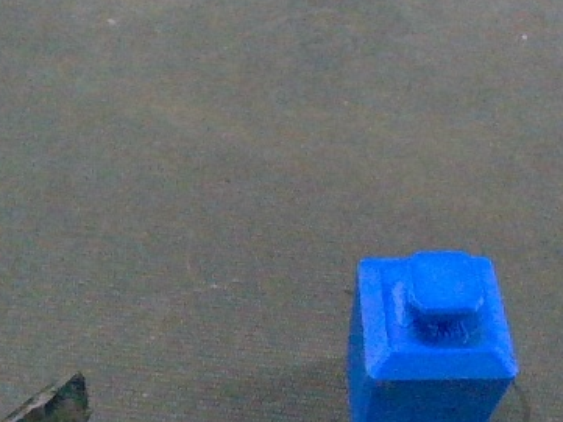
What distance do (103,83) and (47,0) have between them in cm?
12.6

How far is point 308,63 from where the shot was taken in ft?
1.408

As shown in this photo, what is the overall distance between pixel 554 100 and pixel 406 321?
0.861ft

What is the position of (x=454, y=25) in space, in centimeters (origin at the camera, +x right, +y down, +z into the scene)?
(12.3, -13.1, 45.9)

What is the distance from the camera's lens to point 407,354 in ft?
0.617

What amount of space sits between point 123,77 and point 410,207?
21.2 cm

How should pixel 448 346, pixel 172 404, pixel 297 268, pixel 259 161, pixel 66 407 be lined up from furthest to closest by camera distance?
1. pixel 259 161
2. pixel 297 268
3. pixel 172 404
4. pixel 448 346
5. pixel 66 407

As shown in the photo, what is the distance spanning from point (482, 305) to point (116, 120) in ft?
0.878

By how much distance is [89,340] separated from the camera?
0.918 ft

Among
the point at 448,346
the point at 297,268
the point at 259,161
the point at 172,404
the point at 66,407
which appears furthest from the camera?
the point at 259,161

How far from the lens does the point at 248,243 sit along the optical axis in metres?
0.318

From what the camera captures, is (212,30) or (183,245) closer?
(183,245)

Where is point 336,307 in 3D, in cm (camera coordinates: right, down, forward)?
(2.5, 4.5, 28.8)

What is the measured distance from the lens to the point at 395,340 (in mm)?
190

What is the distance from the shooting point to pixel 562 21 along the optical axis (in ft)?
1.519

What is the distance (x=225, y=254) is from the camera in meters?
0.313

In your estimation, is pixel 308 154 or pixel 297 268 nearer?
pixel 297 268

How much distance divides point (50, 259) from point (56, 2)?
262mm

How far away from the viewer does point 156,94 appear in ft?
1.341

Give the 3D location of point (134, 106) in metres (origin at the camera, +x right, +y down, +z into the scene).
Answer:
(-0.091, -0.064, 0.401)

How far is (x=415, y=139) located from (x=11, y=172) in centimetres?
23.1

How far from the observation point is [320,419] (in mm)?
250

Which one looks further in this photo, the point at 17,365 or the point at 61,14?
the point at 61,14
